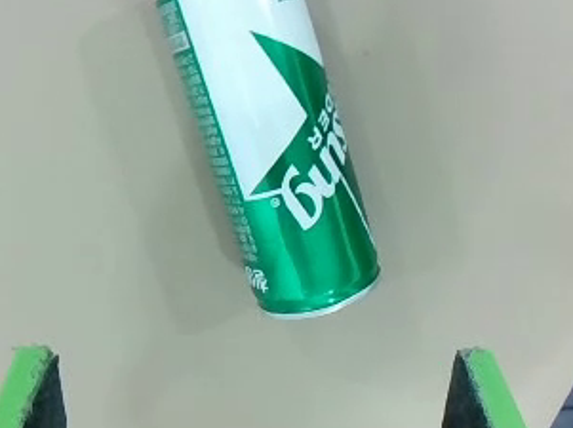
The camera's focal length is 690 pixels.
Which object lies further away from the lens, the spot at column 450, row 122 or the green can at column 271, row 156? spot at column 450, row 122
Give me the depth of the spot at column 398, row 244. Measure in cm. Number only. 30.9
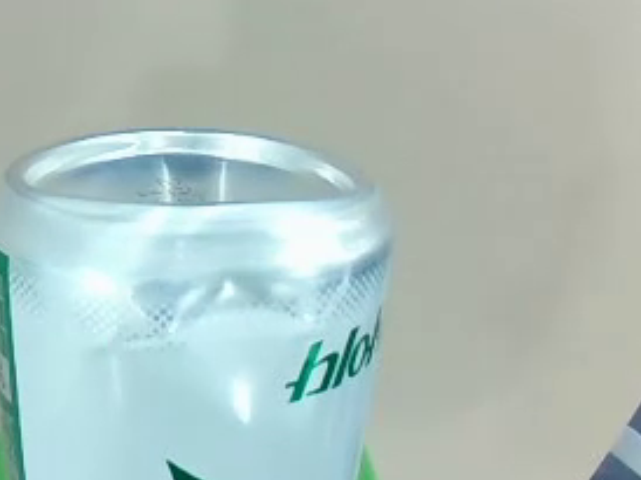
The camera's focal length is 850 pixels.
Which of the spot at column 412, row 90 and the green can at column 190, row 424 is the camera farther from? spot at column 412, row 90
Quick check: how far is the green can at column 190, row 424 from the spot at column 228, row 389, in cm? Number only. 0.6
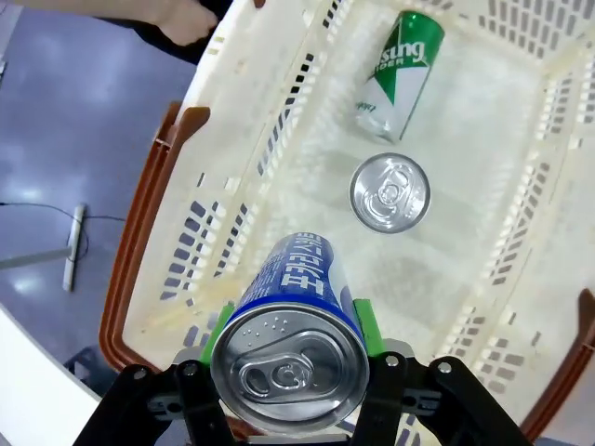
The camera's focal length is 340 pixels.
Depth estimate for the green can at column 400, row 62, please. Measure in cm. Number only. 26.6
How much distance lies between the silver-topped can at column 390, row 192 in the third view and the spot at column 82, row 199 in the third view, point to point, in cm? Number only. 175.2
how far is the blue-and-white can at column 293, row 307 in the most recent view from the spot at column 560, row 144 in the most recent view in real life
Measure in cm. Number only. 27.3
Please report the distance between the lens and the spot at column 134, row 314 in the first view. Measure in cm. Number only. 29.1
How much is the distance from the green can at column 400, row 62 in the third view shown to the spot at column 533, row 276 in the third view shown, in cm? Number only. 21.0
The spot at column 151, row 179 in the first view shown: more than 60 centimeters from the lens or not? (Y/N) N.
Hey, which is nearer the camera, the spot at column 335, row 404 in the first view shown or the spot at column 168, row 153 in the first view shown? spot at column 168, row 153 in the first view shown
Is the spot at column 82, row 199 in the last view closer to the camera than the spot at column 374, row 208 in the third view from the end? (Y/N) N.
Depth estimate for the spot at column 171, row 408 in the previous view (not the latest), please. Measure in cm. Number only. 9.3
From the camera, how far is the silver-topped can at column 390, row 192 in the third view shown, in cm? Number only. 20.3
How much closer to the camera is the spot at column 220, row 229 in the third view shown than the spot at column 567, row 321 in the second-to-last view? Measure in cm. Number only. 11.4
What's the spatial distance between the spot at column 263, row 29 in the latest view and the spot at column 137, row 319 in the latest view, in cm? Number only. 19.6
